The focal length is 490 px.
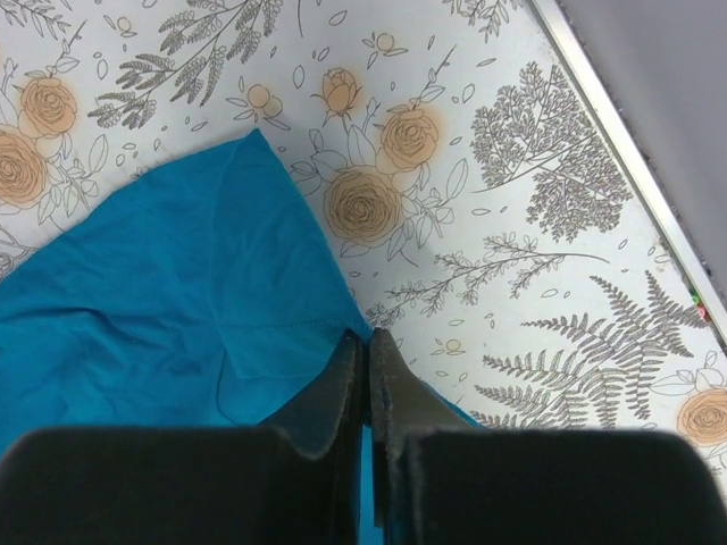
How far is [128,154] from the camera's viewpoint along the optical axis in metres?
0.246

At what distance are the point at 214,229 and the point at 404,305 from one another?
0.347 ft

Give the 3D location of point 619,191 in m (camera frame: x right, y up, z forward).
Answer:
(0.126, 0.040, 0.239)

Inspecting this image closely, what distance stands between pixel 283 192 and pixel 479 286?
0.114 meters

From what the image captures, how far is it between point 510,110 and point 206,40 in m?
0.144

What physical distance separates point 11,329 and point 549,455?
1.025ft

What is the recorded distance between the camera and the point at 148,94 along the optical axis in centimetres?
23.5

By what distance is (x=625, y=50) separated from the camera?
21.6 centimetres

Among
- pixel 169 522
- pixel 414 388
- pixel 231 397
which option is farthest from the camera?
pixel 231 397

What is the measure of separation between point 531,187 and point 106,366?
0.810 feet

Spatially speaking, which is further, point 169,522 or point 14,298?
point 14,298

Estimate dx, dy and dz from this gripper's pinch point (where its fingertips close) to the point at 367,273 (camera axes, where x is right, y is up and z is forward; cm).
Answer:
(0.1, 2.0, 11.2)

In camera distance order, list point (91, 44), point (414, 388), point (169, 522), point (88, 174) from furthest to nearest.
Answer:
point (88, 174) > point (91, 44) > point (414, 388) > point (169, 522)

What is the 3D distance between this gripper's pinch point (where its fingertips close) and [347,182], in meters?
0.116

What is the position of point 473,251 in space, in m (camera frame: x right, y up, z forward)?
(0.057, 0.011, 0.253)

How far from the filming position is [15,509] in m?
0.031

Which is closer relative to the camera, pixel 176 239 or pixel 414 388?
pixel 414 388

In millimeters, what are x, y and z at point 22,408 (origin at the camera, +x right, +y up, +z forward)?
(-204, -81, 293)

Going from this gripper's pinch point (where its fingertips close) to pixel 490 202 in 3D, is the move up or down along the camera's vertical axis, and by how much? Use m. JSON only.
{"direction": "up", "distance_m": 0.055}

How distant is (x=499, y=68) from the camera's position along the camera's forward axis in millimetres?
223

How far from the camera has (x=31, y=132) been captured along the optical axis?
0.245m

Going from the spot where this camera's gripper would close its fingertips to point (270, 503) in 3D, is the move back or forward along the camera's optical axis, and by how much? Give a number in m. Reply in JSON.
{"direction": "back", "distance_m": 0.116}

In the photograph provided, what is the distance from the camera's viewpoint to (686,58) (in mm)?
196

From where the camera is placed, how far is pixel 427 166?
24.0 cm

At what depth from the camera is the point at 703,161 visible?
21.8 cm

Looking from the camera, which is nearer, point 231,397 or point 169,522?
point 169,522

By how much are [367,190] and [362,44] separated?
66 millimetres
